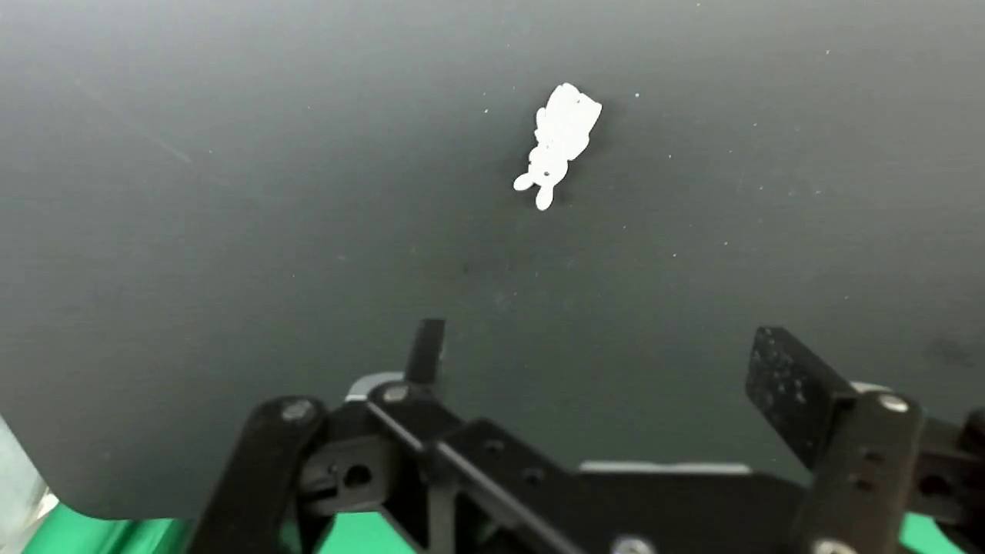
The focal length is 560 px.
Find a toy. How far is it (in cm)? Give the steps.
Position in the image: (566, 127)
Endpoints: (523, 190), (583, 94)
Apparent size = sqrt((583 - 523)**2 + (190 - 94)**2) = 113 px
True size ~ 9.3 cm
Distance = focal length * true size / apparent size = 560 * 9.3 / 113 = 46.1 cm
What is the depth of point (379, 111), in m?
0.462
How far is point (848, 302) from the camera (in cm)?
54.5
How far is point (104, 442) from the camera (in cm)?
65.1
